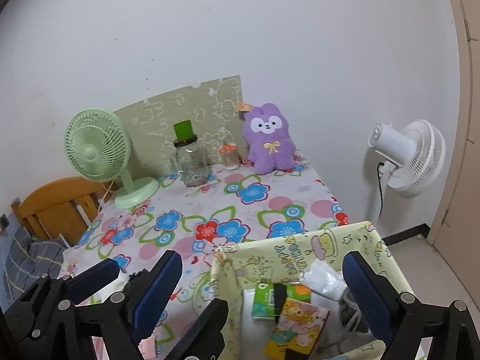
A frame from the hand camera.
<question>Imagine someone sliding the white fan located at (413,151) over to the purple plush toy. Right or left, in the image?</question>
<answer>left</answer>
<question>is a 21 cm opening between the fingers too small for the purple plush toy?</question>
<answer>no</answer>
